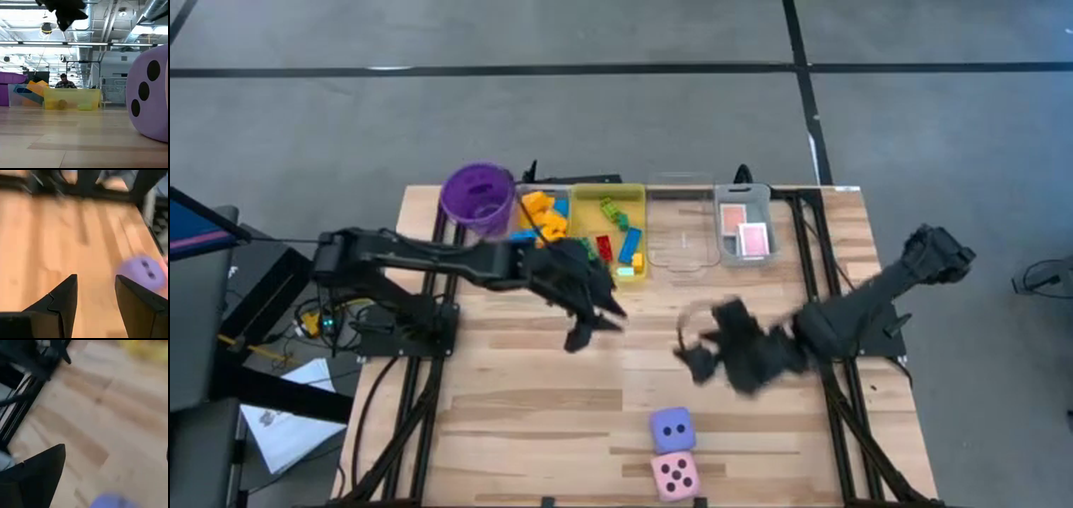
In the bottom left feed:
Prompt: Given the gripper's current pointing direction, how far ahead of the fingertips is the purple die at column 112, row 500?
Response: 149mm

